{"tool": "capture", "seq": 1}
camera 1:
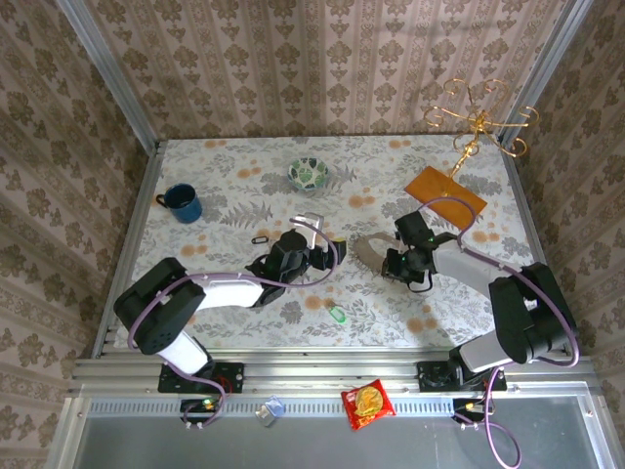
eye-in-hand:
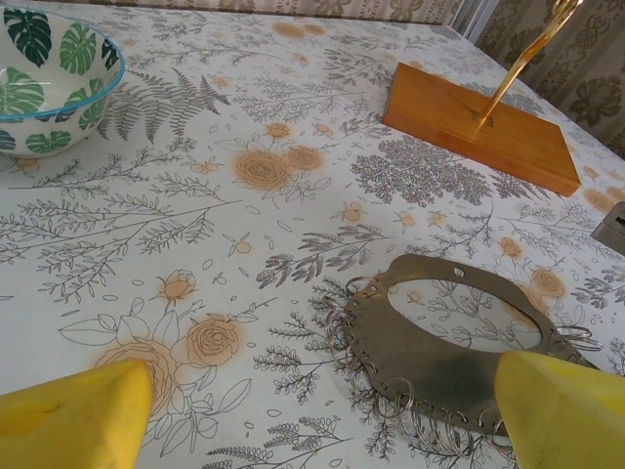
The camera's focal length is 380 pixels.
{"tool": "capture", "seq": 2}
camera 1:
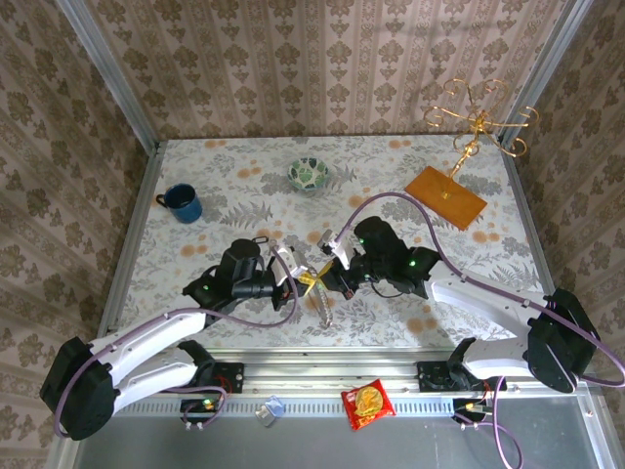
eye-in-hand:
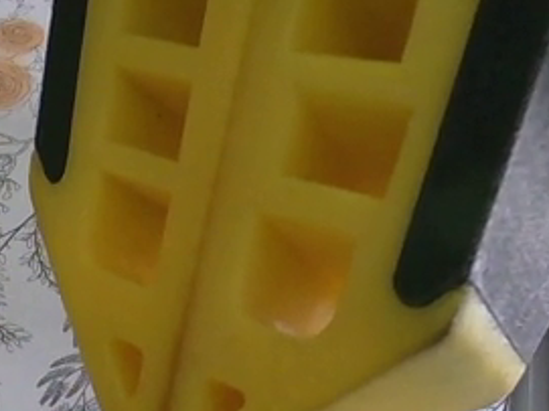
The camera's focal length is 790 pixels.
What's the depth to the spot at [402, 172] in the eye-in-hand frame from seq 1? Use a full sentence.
The spot at [402, 172] in the eye-in-hand frame from seq 1 has a depth from the camera of 0.342 meters.

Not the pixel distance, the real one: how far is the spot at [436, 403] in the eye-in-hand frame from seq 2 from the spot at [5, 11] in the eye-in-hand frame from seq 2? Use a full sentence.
The spot at [436, 403] in the eye-in-hand frame from seq 2 and the spot at [5, 11] in the eye-in-hand frame from seq 2 sit about 0.387 meters from each other.

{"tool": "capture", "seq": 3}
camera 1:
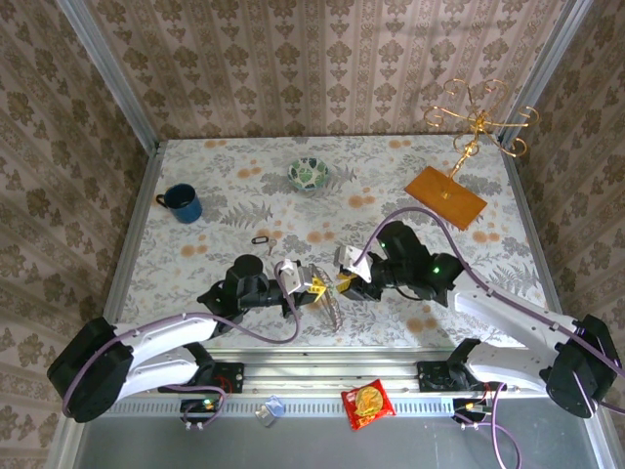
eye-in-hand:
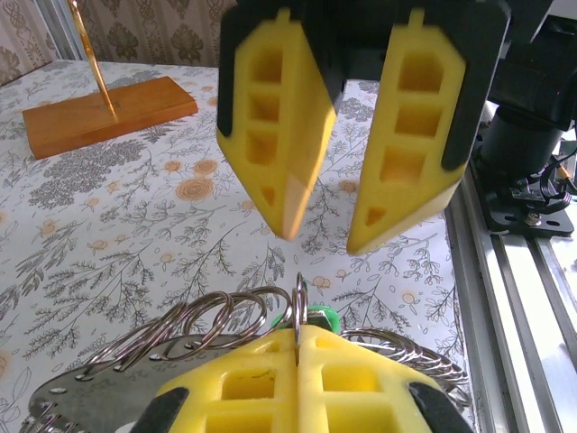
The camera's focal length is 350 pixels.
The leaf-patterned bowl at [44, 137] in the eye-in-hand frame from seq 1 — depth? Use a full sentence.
The depth of the leaf-patterned bowl at [44, 137] in the eye-in-hand frame from seq 1 is 0.214 meters.

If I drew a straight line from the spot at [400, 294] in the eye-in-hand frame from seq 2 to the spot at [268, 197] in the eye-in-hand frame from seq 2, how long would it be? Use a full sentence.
Between the spot at [400, 294] in the eye-in-hand frame from seq 2 and the spot at [268, 197] in the eye-in-hand frame from seq 2, the distance is 0.015 meters.

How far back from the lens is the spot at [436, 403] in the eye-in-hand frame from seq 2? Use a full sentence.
From the lens, the spot at [436, 403] in the eye-in-hand frame from seq 2 is about 0.077 meters away.

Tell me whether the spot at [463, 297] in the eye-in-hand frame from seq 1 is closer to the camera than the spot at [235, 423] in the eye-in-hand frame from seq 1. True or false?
False

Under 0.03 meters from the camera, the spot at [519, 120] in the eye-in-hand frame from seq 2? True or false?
False

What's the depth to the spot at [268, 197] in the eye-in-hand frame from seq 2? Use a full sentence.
Along the camera's viewing axis, the spot at [268, 197] in the eye-in-hand frame from seq 2 is 0.073 meters out.

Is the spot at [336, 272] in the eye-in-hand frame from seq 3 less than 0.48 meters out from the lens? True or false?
True

